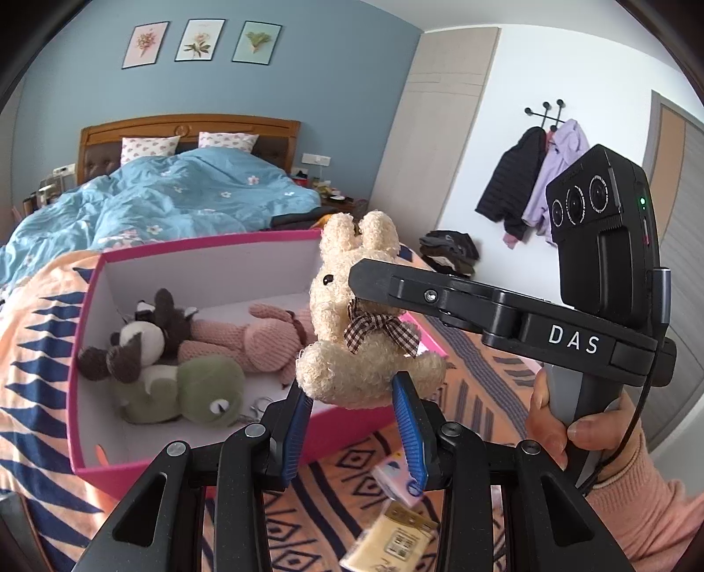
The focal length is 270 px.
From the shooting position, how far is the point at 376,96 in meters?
1.769

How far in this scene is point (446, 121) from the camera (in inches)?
60.95

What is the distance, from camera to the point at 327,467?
219 millimetres

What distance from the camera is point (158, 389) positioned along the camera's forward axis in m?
0.168

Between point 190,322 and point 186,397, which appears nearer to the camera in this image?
point 186,397

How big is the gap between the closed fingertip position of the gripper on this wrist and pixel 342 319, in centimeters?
3.1

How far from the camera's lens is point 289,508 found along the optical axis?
178 millimetres

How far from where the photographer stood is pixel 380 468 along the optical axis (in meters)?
0.208

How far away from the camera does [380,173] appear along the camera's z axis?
88.46 inches

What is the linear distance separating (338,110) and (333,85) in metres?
0.232

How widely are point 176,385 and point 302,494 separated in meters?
0.139

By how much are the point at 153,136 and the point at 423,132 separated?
2007 millimetres

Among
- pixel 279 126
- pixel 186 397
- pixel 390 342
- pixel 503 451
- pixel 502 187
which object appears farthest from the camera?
pixel 279 126

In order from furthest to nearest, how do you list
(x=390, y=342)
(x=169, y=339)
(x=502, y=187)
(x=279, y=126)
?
(x=279, y=126)
(x=502, y=187)
(x=169, y=339)
(x=390, y=342)

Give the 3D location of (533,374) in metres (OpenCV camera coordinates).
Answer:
(0.323, 0.115, 0.403)

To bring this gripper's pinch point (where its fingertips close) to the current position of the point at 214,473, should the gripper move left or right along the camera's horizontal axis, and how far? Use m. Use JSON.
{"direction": "left", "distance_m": 0.040}

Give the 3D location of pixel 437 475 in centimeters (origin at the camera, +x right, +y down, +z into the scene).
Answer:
(2.3, 4.5, 6.2)

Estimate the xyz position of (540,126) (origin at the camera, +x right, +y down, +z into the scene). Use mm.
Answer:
(1075, -1065, 1006)

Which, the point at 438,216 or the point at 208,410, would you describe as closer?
the point at 208,410

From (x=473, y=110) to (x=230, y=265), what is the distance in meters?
1.930

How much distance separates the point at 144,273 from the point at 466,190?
6.022 feet

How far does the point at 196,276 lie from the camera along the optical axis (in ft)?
0.940

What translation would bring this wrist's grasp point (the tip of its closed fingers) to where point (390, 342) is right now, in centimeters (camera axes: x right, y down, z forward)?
(1.8, -2.0, -0.1)

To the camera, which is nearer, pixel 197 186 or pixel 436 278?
pixel 436 278

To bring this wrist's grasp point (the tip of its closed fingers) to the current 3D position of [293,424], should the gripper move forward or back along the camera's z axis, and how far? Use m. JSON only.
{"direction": "back", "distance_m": 0.048}

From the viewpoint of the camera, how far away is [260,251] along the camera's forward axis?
0.319m

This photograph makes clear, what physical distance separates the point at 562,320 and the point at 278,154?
83.84 inches
